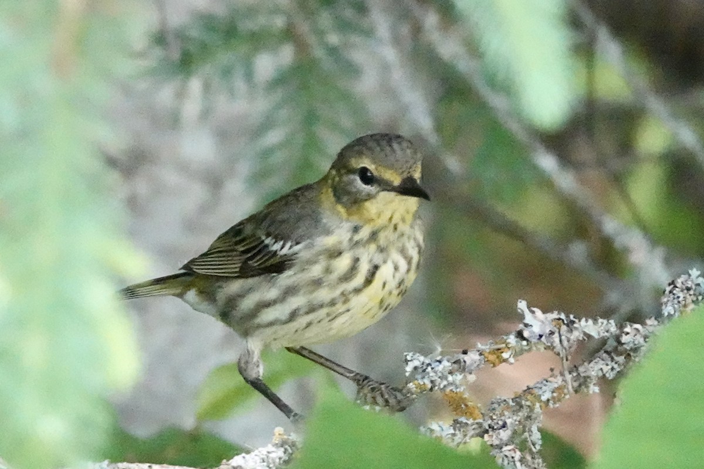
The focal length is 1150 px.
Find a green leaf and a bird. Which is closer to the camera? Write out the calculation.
Green leaf: at (238, 391), depth ≈ 33.1 cm
Bird: at (314, 264), depth ≈ 36.8 cm
Comparison: 33.1 < 36.8
Answer: green leaf
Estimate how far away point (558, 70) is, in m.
0.219
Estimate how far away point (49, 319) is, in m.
0.201
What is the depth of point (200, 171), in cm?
45.6
